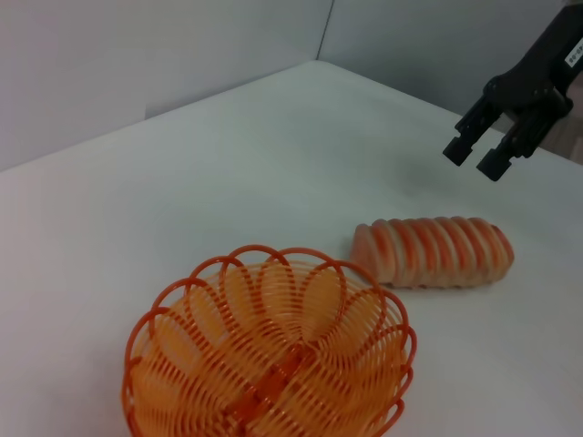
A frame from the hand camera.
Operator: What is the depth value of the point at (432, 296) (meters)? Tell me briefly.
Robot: From where the picture was taken, the point at (432, 296) is about 0.415 meters away.
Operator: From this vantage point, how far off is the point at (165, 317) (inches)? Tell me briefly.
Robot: The point at (165, 317) appears at a camera distance of 11.0 inches.
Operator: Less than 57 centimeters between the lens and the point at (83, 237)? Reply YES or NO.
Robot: YES
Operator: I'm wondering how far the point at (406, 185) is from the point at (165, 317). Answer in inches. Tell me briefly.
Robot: distance from the point at (165, 317) to the point at (406, 185) is roughly 13.5 inches
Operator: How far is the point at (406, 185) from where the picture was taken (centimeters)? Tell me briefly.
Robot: Measured from the camera, the point at (406, 185) is 55.8 centimeters away.
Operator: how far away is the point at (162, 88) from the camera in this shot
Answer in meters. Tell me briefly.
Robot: From the lens, the point at (162, 88) is about 0.540 meters away.
